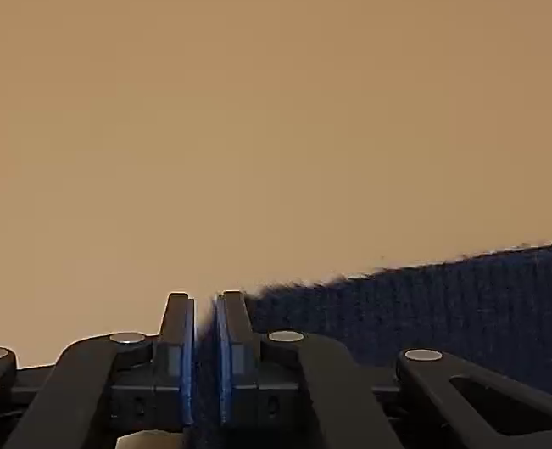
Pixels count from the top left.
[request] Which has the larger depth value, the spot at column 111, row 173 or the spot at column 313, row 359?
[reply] The spot at column 111, row 173 is the more distant one.
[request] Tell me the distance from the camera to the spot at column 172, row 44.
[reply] The camera is 224 mm from the spot at column 172, row 44.
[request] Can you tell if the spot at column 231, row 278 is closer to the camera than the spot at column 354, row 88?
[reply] yep
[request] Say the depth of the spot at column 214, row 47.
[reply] It's about 227 mm away.
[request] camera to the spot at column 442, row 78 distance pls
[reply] It's about 239 mm away.
